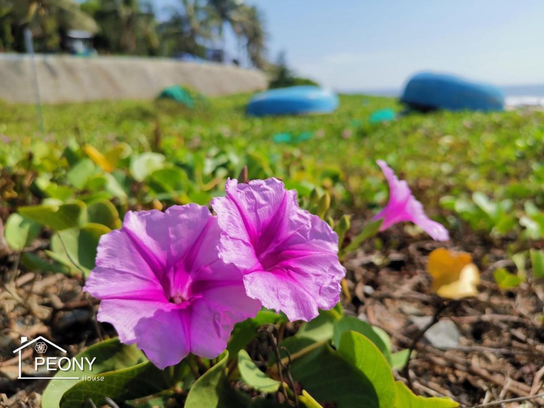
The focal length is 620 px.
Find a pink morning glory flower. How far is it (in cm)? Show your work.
Pixel: (169, 284)
Edge pixels: (123, 222), (223, 349)
Size in pixels = √((223 − 123)² + (349 − 222)²) = 162 px
True size ≈ 6.1 cm
Distance from the camera = focal length × true size ÷ size in pixels = 620 × 6.1 ÷ 162 = 23.3 cm
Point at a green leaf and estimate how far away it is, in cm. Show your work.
Pixel: (56, 215)
Edge pixels: (19, 213), (86, 215)
Size in pixels = √((86 − 19)² + (215 − 213)²) = 67 px
True size ≈ 3.5 cm
Distance from the camera = focal length × true size ÷ size in pixels = 620 × 3.5 ÷ 67 = 32.4 cm
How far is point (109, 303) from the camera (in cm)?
22.4
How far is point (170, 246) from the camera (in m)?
0.237
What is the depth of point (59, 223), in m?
0.330
